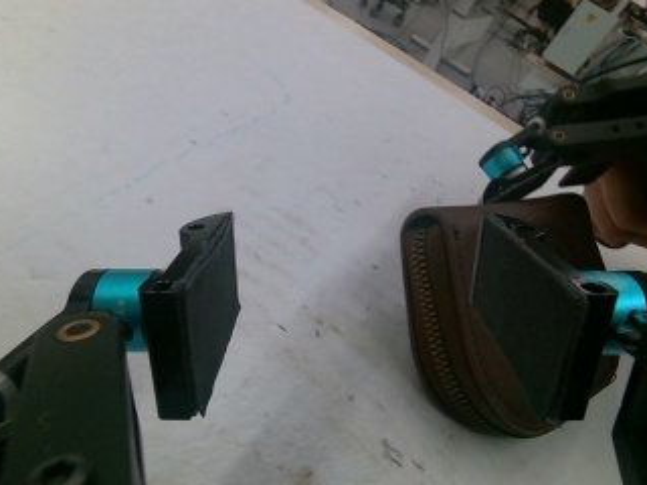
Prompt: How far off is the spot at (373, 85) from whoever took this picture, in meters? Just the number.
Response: 0.366

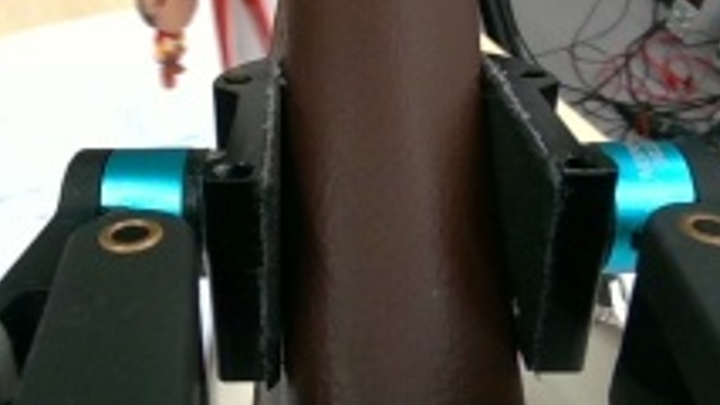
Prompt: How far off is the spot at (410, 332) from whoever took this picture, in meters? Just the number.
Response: 0.087

